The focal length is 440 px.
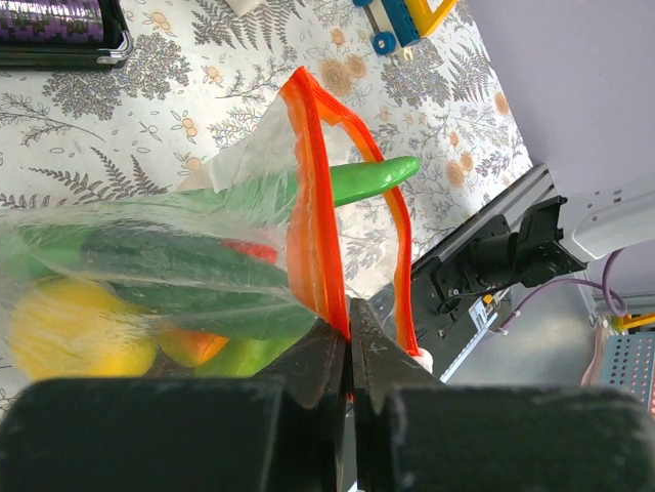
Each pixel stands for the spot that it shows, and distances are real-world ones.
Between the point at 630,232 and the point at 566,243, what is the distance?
6.2 centimetres

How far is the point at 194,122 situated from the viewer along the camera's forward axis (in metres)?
0.395

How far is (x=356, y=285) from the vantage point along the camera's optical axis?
1.544 feet

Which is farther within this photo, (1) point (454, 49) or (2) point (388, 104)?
(1) point (454, 49)

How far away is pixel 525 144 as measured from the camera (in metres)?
0.793

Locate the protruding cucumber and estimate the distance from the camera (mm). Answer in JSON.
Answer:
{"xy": [369, 179], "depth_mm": 239}

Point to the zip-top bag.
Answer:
[103, 236]

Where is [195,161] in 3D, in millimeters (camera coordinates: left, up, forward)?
(113, 73, 389)

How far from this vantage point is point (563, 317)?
721 millimetres

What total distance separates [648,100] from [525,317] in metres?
0.380

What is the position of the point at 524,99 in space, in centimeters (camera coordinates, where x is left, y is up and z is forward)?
(-35.0, 25.9, 75.8)

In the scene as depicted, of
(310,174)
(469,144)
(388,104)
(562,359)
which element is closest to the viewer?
(310,174)

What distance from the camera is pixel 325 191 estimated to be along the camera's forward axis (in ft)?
0.413

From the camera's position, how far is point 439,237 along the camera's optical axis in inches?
22.41

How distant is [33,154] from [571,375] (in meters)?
0.778

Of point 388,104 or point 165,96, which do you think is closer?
point 165,96

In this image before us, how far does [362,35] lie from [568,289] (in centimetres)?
55.2

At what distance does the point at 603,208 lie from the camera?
430 millimetres

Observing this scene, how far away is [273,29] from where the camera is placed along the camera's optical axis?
0.466 metres
